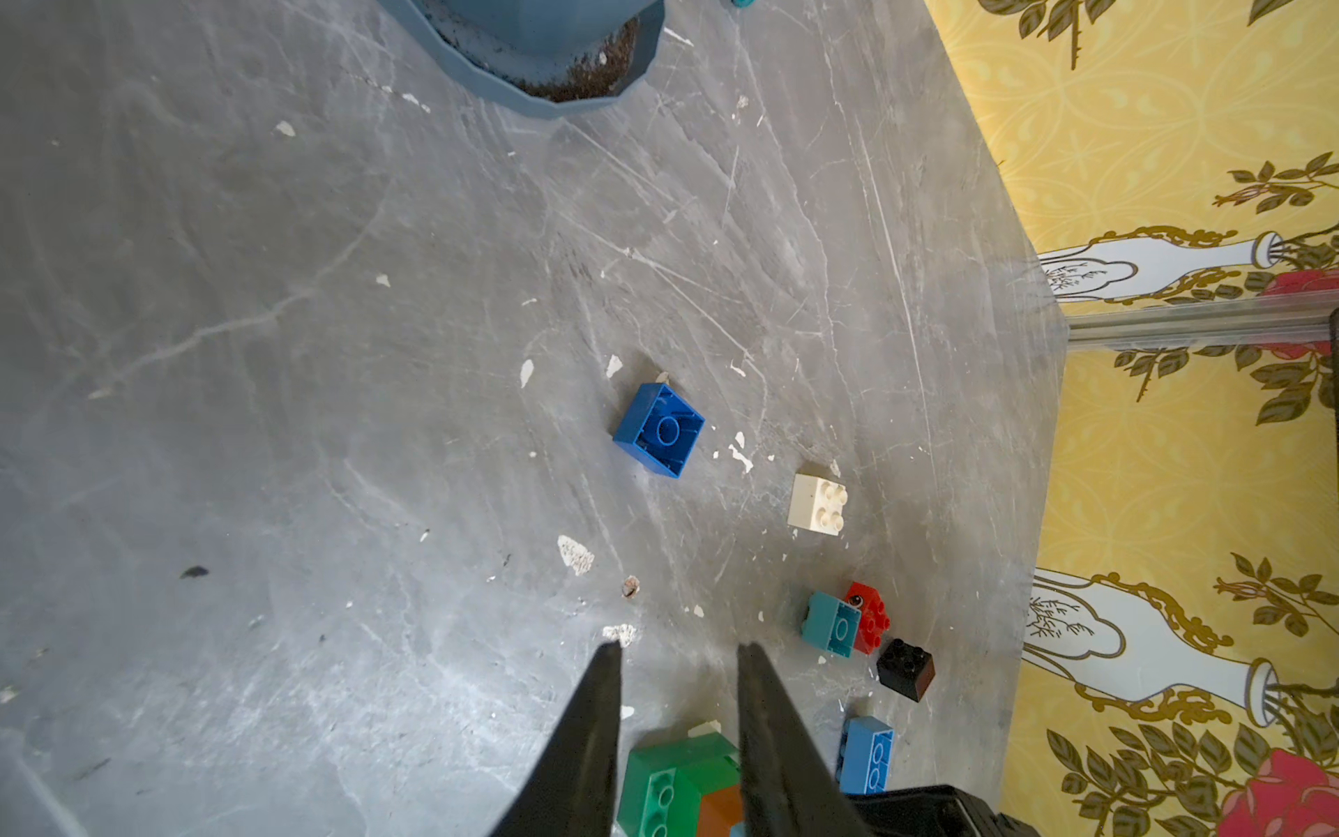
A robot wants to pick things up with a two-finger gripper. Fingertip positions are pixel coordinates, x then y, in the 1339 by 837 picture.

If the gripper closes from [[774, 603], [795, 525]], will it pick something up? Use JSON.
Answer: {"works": false, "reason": "misses"}

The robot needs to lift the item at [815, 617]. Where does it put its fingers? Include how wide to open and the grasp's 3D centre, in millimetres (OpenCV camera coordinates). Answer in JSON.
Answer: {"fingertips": [[798, 654], [819, 579]], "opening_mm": 47, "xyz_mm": [92, 132, 315]}

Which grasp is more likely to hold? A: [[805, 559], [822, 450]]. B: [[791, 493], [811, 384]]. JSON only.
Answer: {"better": "A", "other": "finger_hits_object"}

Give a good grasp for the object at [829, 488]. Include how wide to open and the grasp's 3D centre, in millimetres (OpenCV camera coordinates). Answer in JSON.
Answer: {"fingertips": [[785, 541], [829, 473]], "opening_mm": 59, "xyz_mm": [90, 62, 312]}

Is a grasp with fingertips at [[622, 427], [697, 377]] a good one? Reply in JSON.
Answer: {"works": false, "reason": "finger_hits_object"}

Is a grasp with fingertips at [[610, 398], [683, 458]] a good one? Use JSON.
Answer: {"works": true}

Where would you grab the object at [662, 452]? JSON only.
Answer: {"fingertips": [[598, 495], [707, 407]]}

